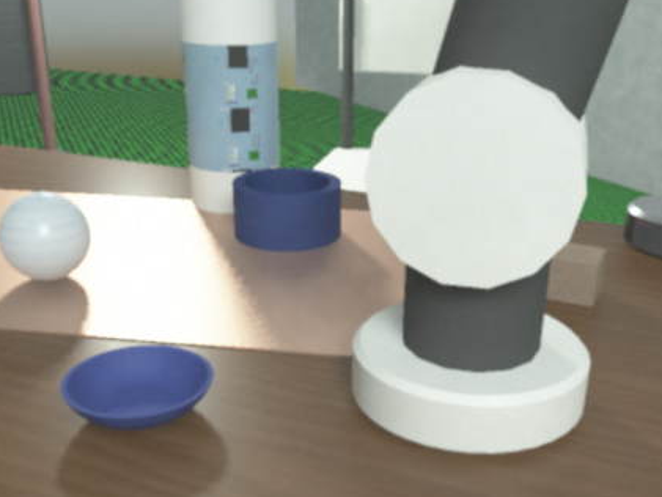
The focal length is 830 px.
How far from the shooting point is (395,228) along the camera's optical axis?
0.397 m

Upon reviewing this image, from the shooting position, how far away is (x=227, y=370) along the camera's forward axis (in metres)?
0.504

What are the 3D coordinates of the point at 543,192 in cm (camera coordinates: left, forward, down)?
(-9.5, 37.1, -2.5)

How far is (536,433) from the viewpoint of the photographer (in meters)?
0.415

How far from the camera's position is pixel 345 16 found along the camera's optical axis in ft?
6.152

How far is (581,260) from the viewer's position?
1.943ft

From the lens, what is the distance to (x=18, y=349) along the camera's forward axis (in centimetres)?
52.8

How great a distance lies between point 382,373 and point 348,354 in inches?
3.69

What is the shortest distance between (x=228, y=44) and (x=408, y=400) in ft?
1.424

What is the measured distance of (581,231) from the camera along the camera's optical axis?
0.758 metres

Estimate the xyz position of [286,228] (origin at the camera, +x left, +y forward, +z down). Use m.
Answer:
(0.036, 0.690, -0.016)

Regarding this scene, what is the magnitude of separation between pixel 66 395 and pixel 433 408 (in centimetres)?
19.2

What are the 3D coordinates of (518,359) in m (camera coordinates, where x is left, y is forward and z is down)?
(-0.099, 0.433, 0.059)

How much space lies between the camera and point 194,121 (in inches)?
30.71

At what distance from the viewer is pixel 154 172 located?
940 millimetres
